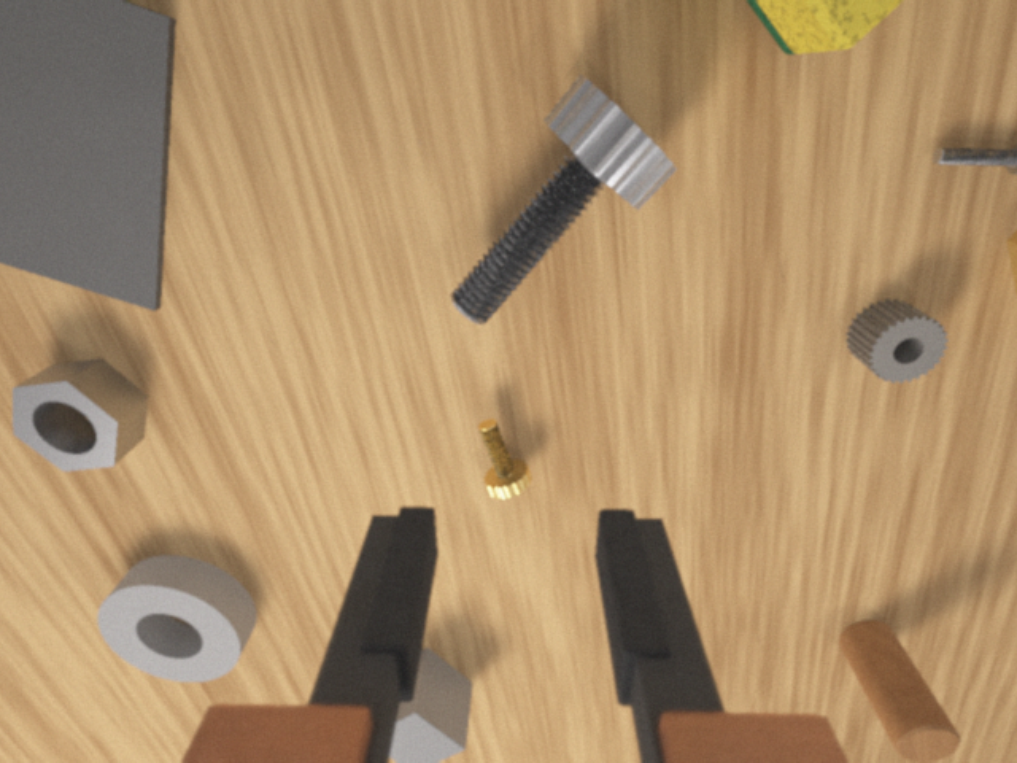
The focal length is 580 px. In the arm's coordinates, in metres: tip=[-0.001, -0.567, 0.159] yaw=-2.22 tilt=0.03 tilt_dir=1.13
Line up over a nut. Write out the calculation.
Nut: at (69, 426)
Where the gripper would land: (526, 315)
Offset right in the picture ≈ -0.187 m
Offset up in the picture ≈ -0.049 m
Picture right, in the arm's axes = (cos(yaw), sin(yaw)) = (cos(-2.22), sin(-2.22)) = (-0.605, -0.797)
Picture up, in the arm's axes = (-sin(yaw), cos(yaw)) = (0.797, -0.605)
Move = offset right · picture right + offset up · picture up = -0.187 · (-0.605, -0.797) + (-0.049) · (0.797, -0.605) = (0.074, 0.179) m
Goal = tip + move = (-0.001, -0.567) + (0.074, 0.179) = (0.073, -0.388) m
Distance to move = √(0.074² + 0.179²) = 0.194 m
Already lined up (within 0.02 m)? 0.194 ≥ 0.02, so no
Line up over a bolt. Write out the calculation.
Bolt: at (566, 193)
Where the gripper would land: (526, 315)
Offset right in the picture ≈ 0.012 m
Offset up in the picture ≈ 0.048 m
Picture right, in the arm's axes = (cos(yaw), sin(yaw)) = (cos(-2.22), sin(-2.22)) = (-0.605, -0.797)
Picture up, in the arm's axes = (-sin(yaw), cos(yaw)) = (0.797, -0.605)
Move = offset right · picture right + offset up · picture up = 0.012 · (-0.605, -0.797) + 0.048 · (0.797, -0.605) = (0.031, -0.039) m
Goal = tip + move = (-0.001, -0.567) + (0.031, -0.039) = (0.030, -0.606) m
Distance to move = √(0.031² + (-0.039)²) = 0.050 m
Already lined up (within 0.02 m)? 0.050 ≥ 0.02, so no
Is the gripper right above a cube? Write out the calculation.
Cube: at (433, 714)
Where the gripper would land: (526, 315)
Offset right in the picture ≈ -0.042 m
Offset up in the picture ≈ -0.193 m
Picture right, in the arm's axes = (cos(yaw), sin(yaw)) = (cos(-2.22), sin(-2.22)) = (-0.605, -0.797)
Picture up, in the arm's axes = (-sin(yaw), cos(yaw)) = (0.797, -0.605)
Move = offset right · picture right + offset up · picture up = -0.042 · (-0.605, -0.797) + (-0.193) · (0.797, -0.605) = (-0.128, 0.150) m
Goal = tip + move = (-0.001, -0.567) + (-0.128, 0.150) = (-0.129, -0.417) m
Distance to move = √((-0.128)² + 0.150²) = 0.197 m
Lined up (within 0.02 m)? 0.197 ≥ 0.02, so no
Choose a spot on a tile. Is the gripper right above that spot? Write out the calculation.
Tile: at (19, 132)
Where the gripper would land: (526, 315)
Offset right in the picture ≈ -0.166 m
Offset up in the picture ≈ 0.062 m
Picture right, in the arm's axes = (cos(yaw), sin(yaw)) = (cos(-2.22), sin(-2.22)) = (-0.605, -0.797)
Picture up, in the arm's axes = (-sin(yaw), cos(yaw)) = (0.797, -0.605)
Move = offset right · picture right + offset up · picture up = -0.166 · (-0.605, -0.797) + 0.062 · (0.797, -0.605) = (0.150, 0.095) m
Goal = tip + move = (-0.001, -0.567) + (0.150, 0.095) = (0.149, -0.472) m
Distance to move = √(0.150² + 0.095²) = 0.178 m
Lined up (within 0.02 m)? 0.178 ≥ 0.02, so no
